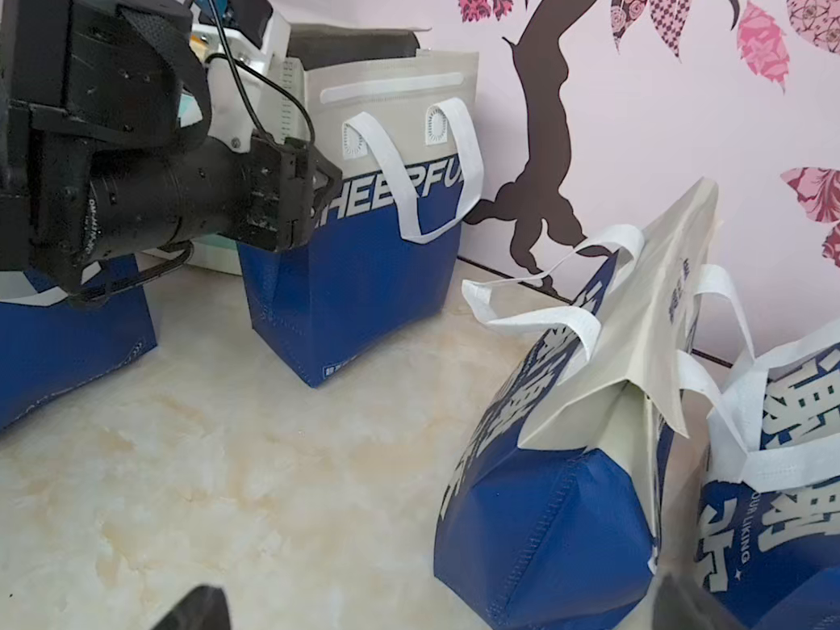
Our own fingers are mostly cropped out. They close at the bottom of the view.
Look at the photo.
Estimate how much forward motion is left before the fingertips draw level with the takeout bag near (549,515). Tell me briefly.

16.6 centimeters or so.

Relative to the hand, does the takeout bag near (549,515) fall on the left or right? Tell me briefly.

It's right for the takeout bag near (549,515).

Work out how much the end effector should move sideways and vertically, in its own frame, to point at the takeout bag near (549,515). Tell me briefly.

Go 6.0 centimeters right and 15.3 centimeters down.

